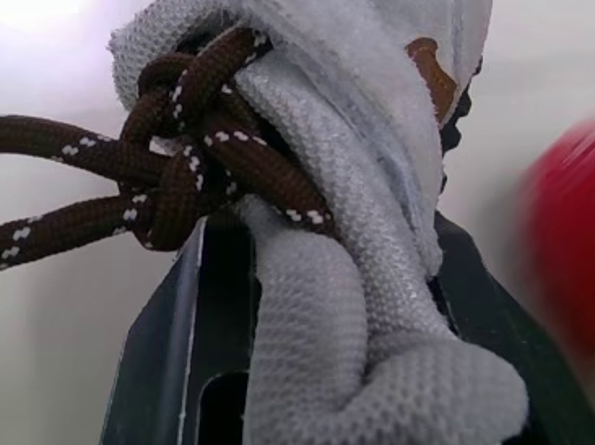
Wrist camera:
more distant of the small white shoe at pixel (364, 130) / the surface at (464, 31)	The surface at (464, 31).
lens-to-surface at (441, 73) distance	10.5 cm.
viewer distance to the surface at (181, 174)	7.0 cm.
distance camera to the surface at (238, 184)	7.0 cm.
real distance the surface at (181, 174) to the surface at (441, 73)	5.5 cm.
